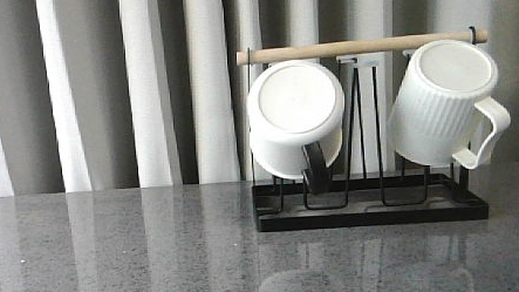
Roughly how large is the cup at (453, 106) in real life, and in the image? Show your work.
True size ≈ 11.7 cm
Edges: (433, 165), (475, 47)
Size in pixels = √((475 - 433)² + (165 - 47)²) = 125 px
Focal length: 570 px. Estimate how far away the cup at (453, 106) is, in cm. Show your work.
Distance from the camera = focal length · true size / size in pixels = 570 · 11.7 / 125 = 53.4 cm
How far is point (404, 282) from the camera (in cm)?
45.2
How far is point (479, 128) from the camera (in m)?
0.547
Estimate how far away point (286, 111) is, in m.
0.519
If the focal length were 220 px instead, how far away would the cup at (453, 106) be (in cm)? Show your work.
Distance from the camera = focal length · true size / size in pixels = 220 · 11.7 / 125 = 20.6 cm
